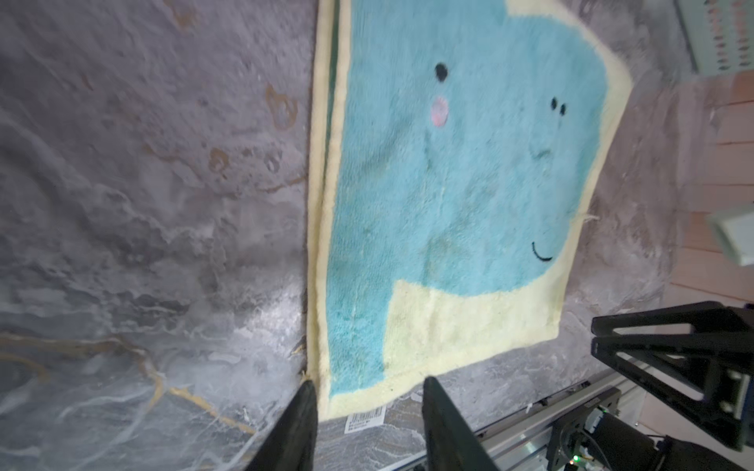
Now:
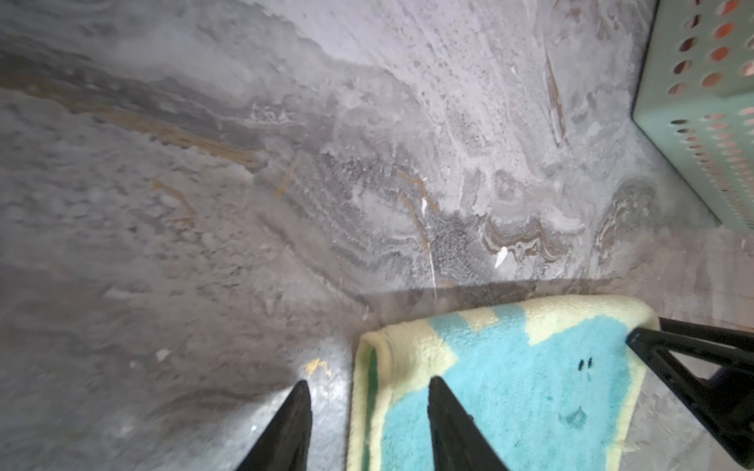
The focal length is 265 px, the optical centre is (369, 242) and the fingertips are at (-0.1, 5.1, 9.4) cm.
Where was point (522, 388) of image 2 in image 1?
[495, 81]
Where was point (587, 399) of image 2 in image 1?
[556, 147]
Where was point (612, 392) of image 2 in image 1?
[580, 159]
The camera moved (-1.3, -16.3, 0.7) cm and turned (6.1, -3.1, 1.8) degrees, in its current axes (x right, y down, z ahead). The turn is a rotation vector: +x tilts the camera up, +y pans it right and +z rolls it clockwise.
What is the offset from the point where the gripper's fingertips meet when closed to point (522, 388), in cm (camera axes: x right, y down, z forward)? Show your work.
Match in image 1: (495, 81)
Lens distortion: small
Corrected for the turn = (495, 81) rotated by (-6.1, 3.1, -1.8) degrees = (501, 110)
Parallax in y = 110 - 388 = -278 px
Pixels from centre = 110 - 242 = -132 px
Depth = (focal length * move down - pixels from centre * move ahead) / parallax = (265 * (-16.3) - (-132) * 0.7) / (-278) = (-4319.5 - (-92.4)) / (-278) = -4227.1 / (-278) = 15.2 cm
Right of the camera ~ 8.8 cm
Down from the camera ~ 7.9 cm
From the fingertips = (right, down, depth) - fingertips = (8.8, 7.9, 15.2) - (-0.1, 5.1, 9.4) = (8.9, 2.8, 5.8) cm
Between the fingers? no
